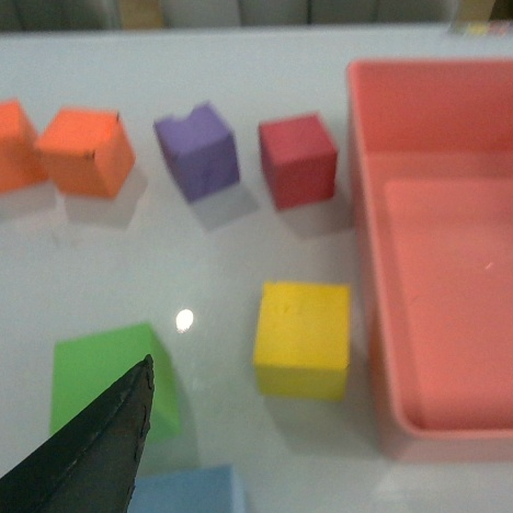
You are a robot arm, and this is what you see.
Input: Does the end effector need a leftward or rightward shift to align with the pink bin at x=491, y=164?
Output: Right
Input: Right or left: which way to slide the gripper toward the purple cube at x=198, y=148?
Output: Left
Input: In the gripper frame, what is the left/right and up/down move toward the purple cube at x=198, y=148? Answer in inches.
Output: 3.3 in to the left and 1.3 in down
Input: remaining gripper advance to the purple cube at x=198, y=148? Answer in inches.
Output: ~12.4 in
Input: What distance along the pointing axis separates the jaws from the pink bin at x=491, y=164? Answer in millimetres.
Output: ~368 mm
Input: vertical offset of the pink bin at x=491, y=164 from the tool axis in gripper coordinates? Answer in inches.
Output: 2.5 in down
